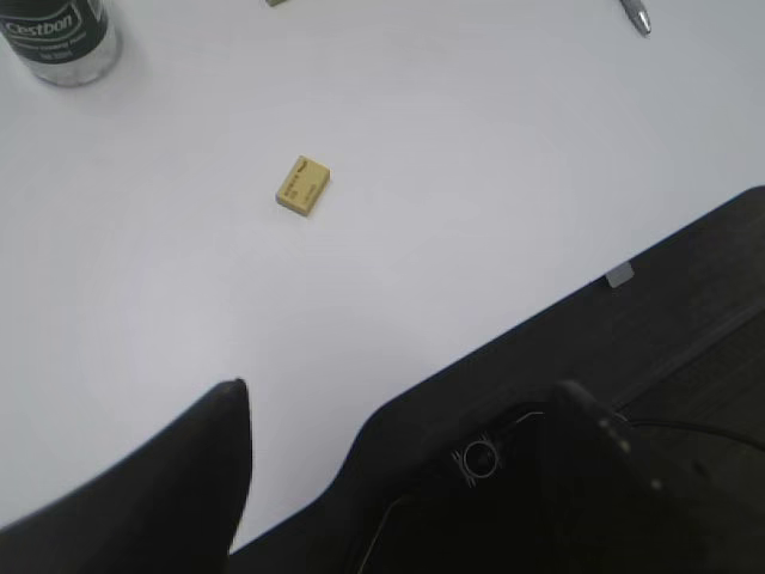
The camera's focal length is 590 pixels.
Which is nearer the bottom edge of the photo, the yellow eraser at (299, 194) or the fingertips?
The fingertips.

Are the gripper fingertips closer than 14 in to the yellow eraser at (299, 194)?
Yes.

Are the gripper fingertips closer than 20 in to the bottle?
Yes.

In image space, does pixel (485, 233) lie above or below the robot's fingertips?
Above.

